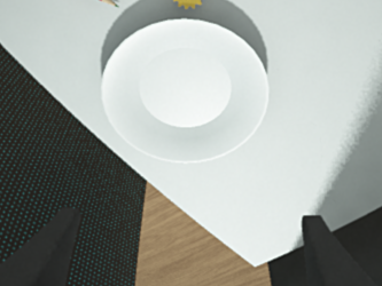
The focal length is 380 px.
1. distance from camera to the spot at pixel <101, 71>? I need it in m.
0.398m
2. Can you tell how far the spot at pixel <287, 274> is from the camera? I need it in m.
0.663m
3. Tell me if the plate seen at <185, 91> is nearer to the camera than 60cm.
yes
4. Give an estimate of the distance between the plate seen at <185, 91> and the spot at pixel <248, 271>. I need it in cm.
194.7cm
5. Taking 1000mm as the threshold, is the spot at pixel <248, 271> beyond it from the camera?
yes
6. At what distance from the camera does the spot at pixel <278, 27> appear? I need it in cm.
36.4cm
